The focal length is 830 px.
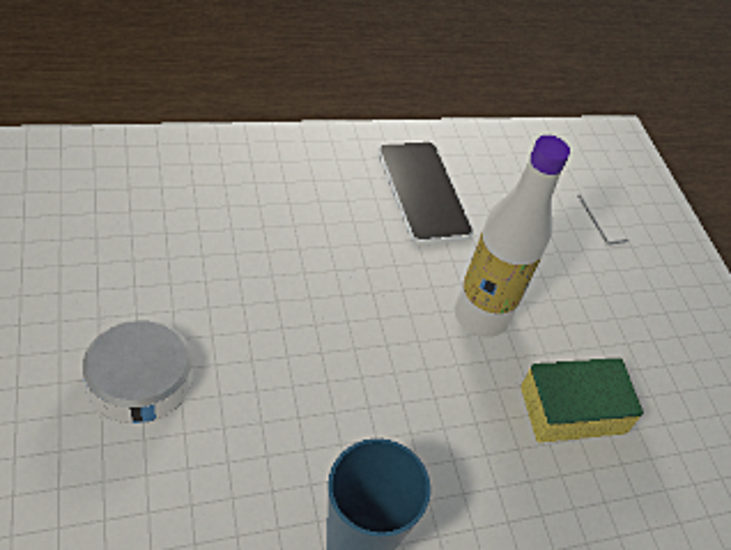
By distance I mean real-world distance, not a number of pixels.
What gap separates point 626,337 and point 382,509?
0.336 m

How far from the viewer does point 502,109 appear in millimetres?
2098

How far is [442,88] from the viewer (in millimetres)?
2113

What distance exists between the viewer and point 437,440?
2.426ft

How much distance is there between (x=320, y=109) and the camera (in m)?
1.991

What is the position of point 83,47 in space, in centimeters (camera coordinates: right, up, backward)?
(-65.0, 53.2, -200.0)

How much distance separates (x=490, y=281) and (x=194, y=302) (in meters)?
0.278

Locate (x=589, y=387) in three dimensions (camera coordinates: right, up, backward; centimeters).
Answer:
(20.7, -10.4, -74.7)

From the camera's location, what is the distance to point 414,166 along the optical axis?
94.4 cm

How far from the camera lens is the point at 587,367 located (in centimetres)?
76.2

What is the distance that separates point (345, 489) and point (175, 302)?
261mm

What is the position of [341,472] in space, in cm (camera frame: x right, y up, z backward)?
(-1.6, -14.4, -61.2)

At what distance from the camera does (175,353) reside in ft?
2.361

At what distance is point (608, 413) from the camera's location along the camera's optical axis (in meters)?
0.733

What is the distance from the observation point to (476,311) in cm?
79.3

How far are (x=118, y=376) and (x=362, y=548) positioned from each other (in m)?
0.250
